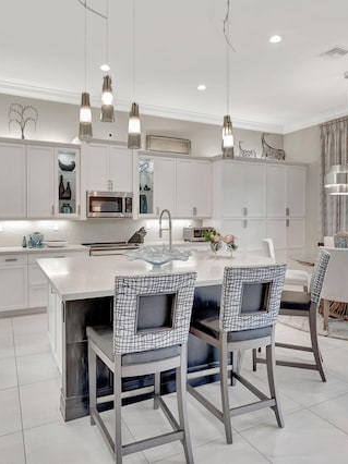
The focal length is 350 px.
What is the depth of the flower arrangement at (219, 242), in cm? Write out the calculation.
Endpoints: (205, 238), (236, 238)
Physical span ≈ 29.7 cm
Apparent span = 236 - 205 = 31 px
Distance = focal length * physical span / apparent span = 350 * 29.7 / 31 = 335.3 cm
